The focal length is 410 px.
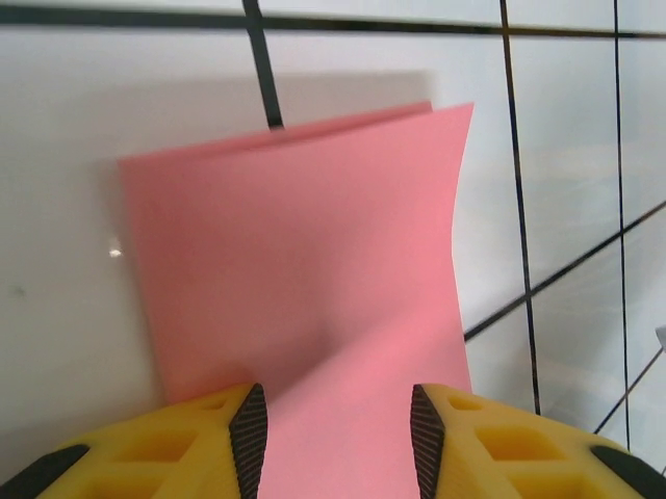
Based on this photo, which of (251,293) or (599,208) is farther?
(599,208)

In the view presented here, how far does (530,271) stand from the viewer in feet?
0.543

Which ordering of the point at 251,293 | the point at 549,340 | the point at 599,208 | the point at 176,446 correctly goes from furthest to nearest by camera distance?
the point at 599,208
the point at 549,340
the point at 251,293
the point at 176,446

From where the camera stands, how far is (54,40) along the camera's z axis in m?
0.068

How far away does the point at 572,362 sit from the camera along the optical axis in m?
0.197

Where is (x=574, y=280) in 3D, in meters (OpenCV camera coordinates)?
(0.114, 0.013, 0.191)

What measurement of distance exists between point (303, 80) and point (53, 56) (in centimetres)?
5.0

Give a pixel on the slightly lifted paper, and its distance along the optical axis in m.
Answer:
(313, 261), 0.102 m

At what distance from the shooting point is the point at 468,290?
0.142 m

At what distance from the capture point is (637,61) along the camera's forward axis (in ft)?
0.715

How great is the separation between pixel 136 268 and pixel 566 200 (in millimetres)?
176

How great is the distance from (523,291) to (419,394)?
9.9 cm

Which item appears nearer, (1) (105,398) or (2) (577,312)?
(1) (105,398)

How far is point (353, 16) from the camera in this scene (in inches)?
4.10

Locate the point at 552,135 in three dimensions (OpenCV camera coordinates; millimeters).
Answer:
(91, -48, 169)

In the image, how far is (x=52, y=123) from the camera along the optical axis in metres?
0.069

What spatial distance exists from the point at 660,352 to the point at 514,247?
0.685 feet

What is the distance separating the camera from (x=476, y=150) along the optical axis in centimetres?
13.8
